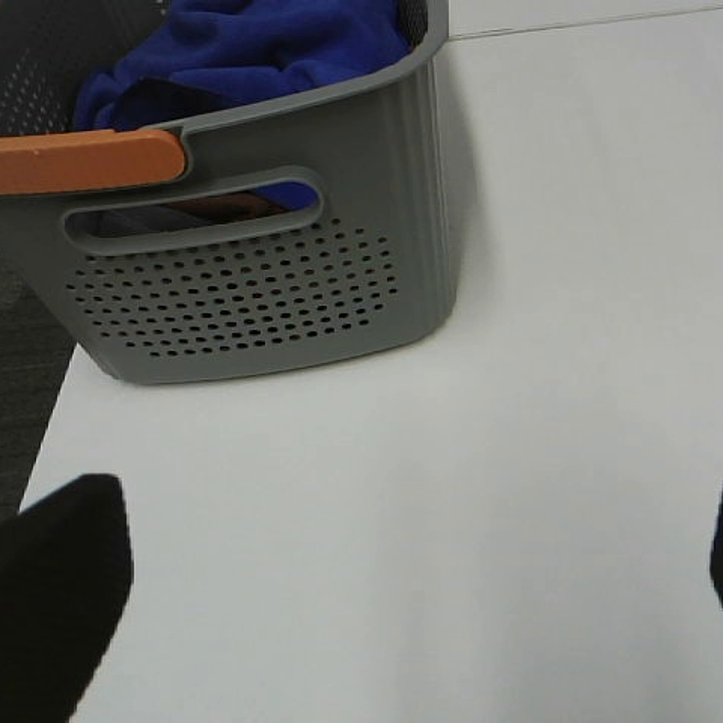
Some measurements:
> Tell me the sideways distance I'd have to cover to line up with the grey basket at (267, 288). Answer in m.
left: 0.078 m
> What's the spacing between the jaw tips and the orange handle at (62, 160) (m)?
around 0.260 m
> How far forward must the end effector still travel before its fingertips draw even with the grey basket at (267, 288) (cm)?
around 27.4 cm
